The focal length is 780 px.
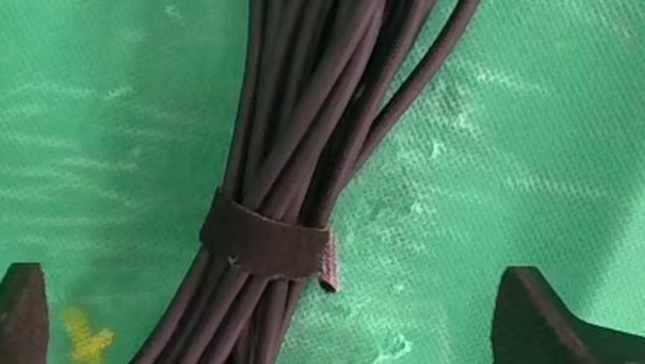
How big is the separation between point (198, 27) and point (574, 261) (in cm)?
10.0

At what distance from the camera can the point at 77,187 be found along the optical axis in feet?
0.547

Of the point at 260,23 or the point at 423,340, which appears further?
the point at 423,340

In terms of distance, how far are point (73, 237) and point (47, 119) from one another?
2.7 cm

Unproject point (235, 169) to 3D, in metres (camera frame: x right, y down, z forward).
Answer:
(-0.017, -0.002, 0.152)

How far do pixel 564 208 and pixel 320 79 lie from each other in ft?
0.237

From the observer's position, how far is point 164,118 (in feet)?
0.546

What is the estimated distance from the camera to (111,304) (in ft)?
0.564

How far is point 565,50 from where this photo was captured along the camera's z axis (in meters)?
0.175

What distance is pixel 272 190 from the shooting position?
0.484 feet

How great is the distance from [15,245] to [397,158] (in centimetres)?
8.8

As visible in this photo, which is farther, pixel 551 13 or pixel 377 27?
pixel 551 13

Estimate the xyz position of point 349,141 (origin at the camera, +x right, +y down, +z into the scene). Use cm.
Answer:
(0.5, -0.8, 15.1)

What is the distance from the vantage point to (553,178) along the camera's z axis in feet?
0.589

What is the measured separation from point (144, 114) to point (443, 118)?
2.55 inches

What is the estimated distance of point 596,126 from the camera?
0.179 meters

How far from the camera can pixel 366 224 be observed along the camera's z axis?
0.176 meters

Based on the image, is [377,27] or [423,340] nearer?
[377,27]

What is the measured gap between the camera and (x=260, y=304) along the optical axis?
15.6 centimetres

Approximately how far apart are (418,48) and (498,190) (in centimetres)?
3.7

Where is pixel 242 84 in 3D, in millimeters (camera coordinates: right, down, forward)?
(-18, -21, 167)
